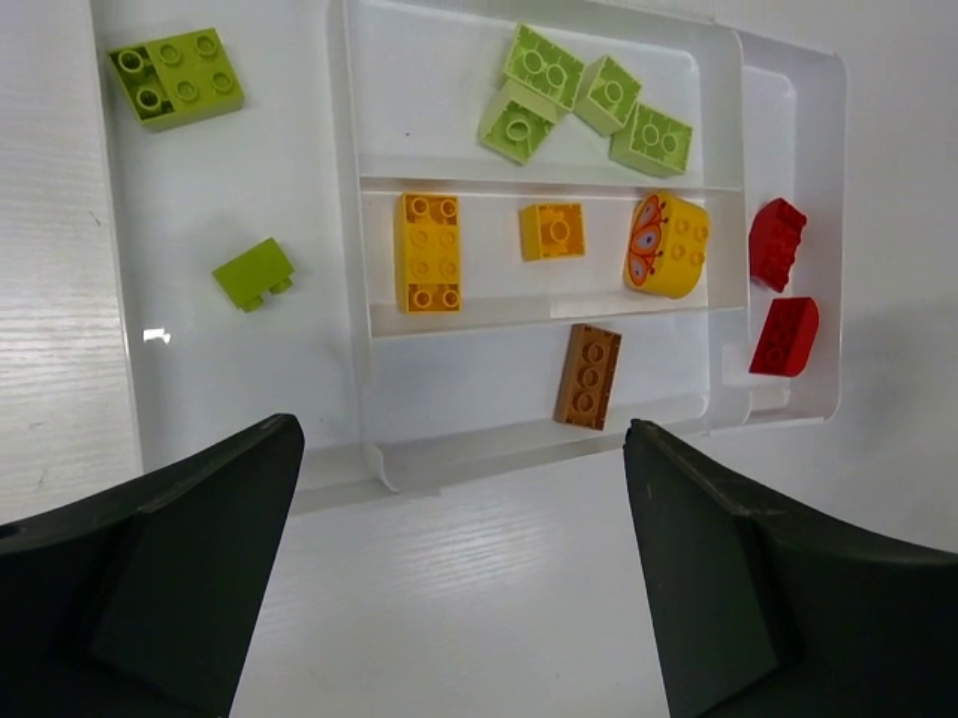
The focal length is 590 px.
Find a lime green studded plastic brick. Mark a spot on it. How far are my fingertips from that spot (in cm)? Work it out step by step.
Where the fingertips would meet: at (455, 430), depth ≈ 14.9 cm
Lime green studded plastic brick: at (177, 81), depth ≈ 25.5 cm
Ahead = object depth - fingertip depth = 25.5 - 14.9 = 10.6 cm
Right of the fingertips ≈ -12.7 cm
Down from the fingertips ≈ -14.1 cm
Straight-line distance = √(ahead² + right² + down²) = √(10.6² + (-12.7)² + (-14.1)²) = 21.7 cm
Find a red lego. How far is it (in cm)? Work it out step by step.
Location: (789, 329)
Edge pixels: (775, 374), (800, 299)
Size in pixels = √((800 - 775)² + (374 - 299)²) = 79 px
Physical size ≈ 6.2 cm
Depth = focal length · physical size / size in pixels = 590 · 6.2 / 79 = 46.3 cm
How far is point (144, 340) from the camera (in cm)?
27.4
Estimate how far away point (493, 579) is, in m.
0.37
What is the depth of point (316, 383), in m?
0.31
